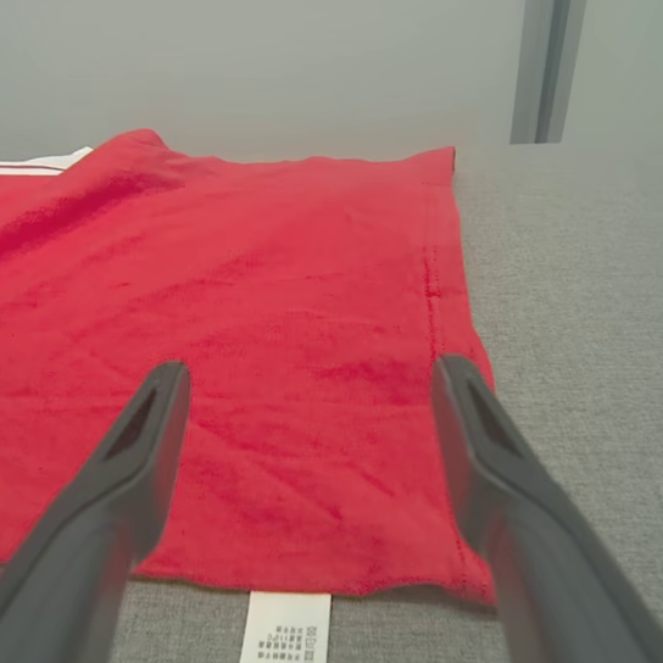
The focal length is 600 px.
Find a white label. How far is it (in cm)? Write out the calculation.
Pixel: (283, 659)
Edge pixels: (242, 646), (326, 654)
Span in pixels = sqrt((326 - 242)**2 + (654 - 646)**2) = 84 px
True span ~ 2.3 cm
Distance from the camera = focal length * true span / span in pixels = 600 * 2.3 / 84 = 16.4 cm
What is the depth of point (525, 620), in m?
0.067
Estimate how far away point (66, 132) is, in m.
0.790
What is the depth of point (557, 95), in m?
0.701
